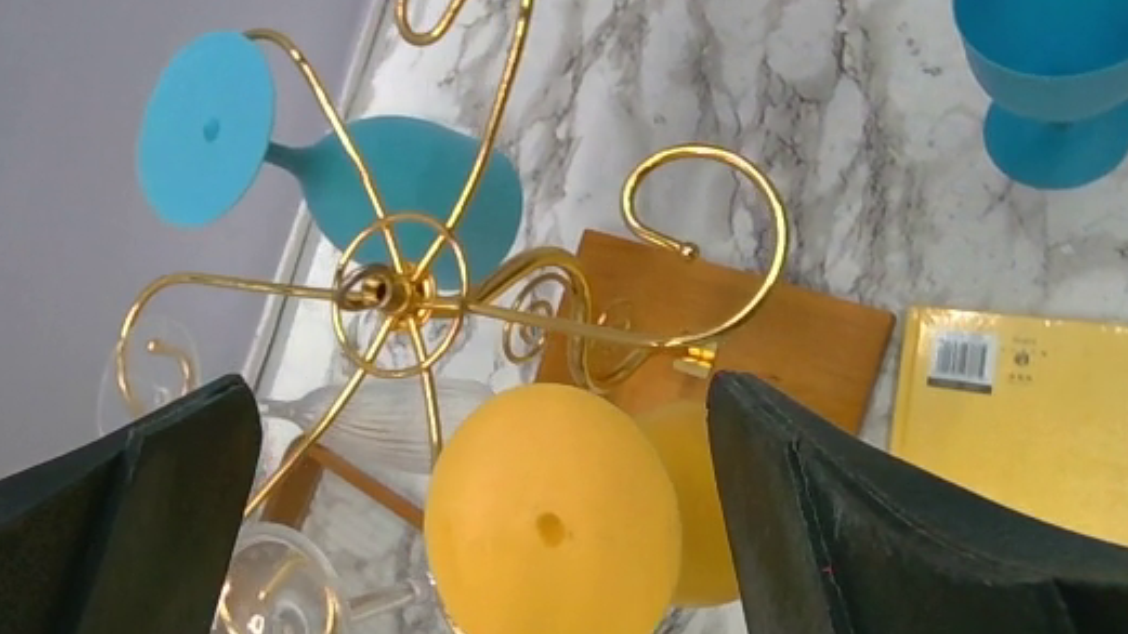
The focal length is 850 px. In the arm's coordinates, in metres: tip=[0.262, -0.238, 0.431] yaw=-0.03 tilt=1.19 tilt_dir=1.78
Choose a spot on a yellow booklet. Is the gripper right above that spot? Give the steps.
Yellow booklet: pixel (1070, 425)
Where the gripper would land: (652, 425)
Error right in the picture ≈ 0.104 m
Error up in the picture ≈ 0.018 m
Picture right, in the arm's axes = (cos(yaw), sin(yaw)) = (cos(-0.03), sin(-0.03)) = (1.000, -0.030)
Picture up, in the arm's axes = (-sin(yaw), cos(yaw)) = (0.030, 1.000)
Move = error right × picture right + error up × picture up = 0.104 × (1.000, -0.030) + 0.018 × (0.030, 1.000) = (0.105, 0.015) m
Target = tip + move = (0.262, -0.238) + (0.105, 0.015) = (0.367, -0.223) m
Distance to move = √(0.105² + 0.015²) = 0.106 m
Lined up (within 0.02 m)? 0.106 ≥ 0.02, so no
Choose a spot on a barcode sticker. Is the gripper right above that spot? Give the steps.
Barcode sticker: pixel (964, 355)
Where the gripper would land: (652, 425)
Error right in the picture ≈ 0.058 m
Error up in the picture ≈ 0.059 m
Picture right, in the arm's axes = (cos(yaw), sin(yaw)) = (cos(-0.03), sin(-0.03)) = (1.000, -0.030)
Picture up, in the arm's axes = (-sin(yaw), cos(yaw)) = (0.030, 1.000)
Move = error right × picture right + error up × picture up = 0.058 × (1.000, -0.030) + 0.059 × (0.030, 1.000) = (0.060, 0.057) m
Target = tip + move = (0.262, -0.238) + (0.060, 0.057) = (0.322, -0.181) m
Distance to move = √(0.060² + 0.057²) = 0.083 m
Lined up (within 0.02 m)? 0.083 ≥ 0.02, so no
